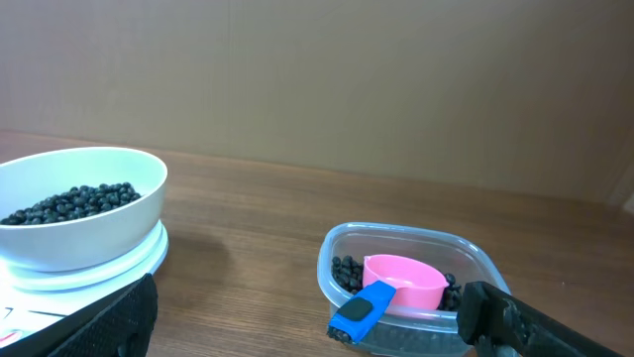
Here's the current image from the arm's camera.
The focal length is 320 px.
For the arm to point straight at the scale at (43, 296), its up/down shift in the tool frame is 138 millimeters down.
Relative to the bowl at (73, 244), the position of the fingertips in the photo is lower.
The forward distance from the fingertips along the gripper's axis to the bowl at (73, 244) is 141 millimeters.
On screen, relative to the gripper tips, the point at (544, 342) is lower.
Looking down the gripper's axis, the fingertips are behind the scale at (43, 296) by 136 millimeters.
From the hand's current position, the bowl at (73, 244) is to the left.
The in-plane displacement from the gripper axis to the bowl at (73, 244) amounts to 197 millimeters left and 86 millimeters down.
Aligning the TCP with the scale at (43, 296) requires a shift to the left.
